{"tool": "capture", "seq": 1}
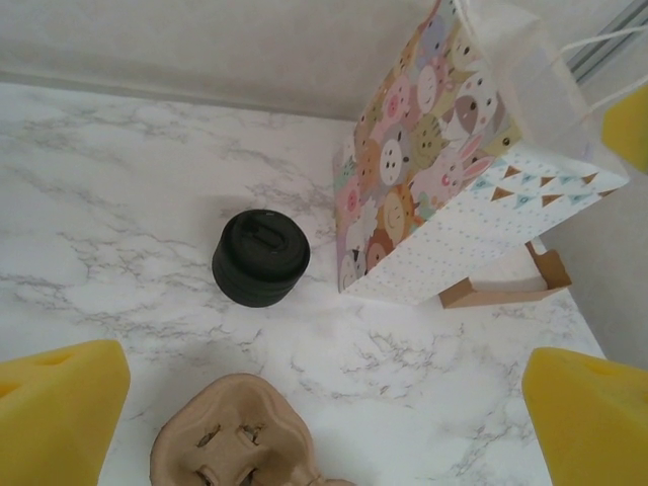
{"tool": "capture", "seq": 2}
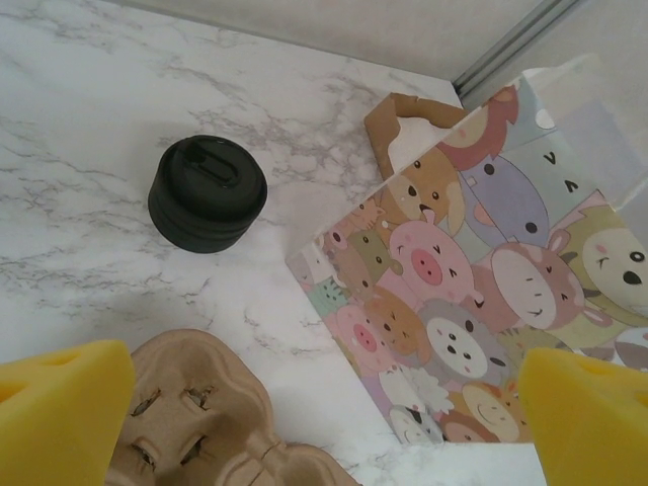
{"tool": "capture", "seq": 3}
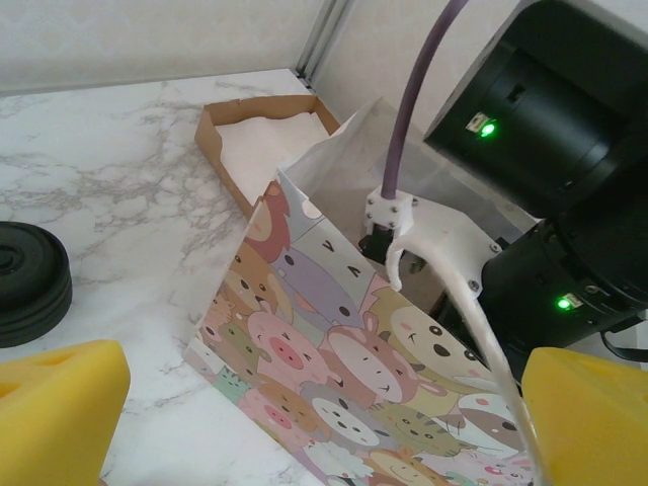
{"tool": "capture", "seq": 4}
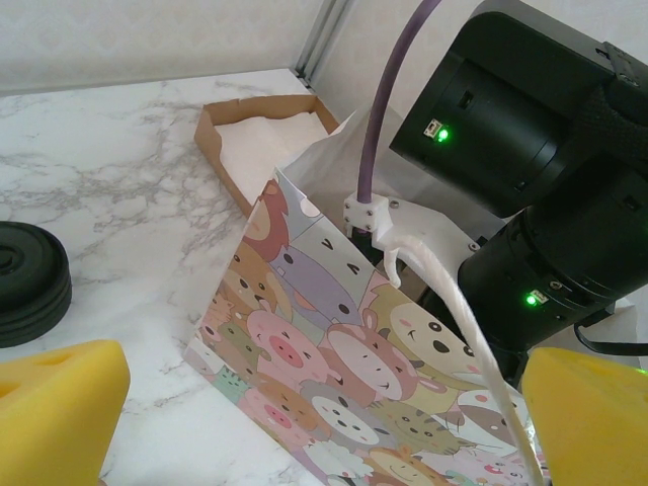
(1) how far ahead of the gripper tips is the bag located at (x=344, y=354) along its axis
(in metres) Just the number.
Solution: 0.094
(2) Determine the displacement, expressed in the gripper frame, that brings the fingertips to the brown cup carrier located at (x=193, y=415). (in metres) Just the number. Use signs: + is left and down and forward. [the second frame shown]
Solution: [0.094, 0.171, 0.111]
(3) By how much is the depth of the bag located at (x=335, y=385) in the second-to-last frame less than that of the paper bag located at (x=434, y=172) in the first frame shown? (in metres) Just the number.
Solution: 0.081
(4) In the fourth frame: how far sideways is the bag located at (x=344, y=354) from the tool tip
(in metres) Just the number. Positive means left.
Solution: -0.010
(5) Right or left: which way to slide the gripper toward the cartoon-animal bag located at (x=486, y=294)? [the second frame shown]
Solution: right
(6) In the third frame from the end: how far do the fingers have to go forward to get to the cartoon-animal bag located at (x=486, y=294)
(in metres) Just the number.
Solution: 0.128
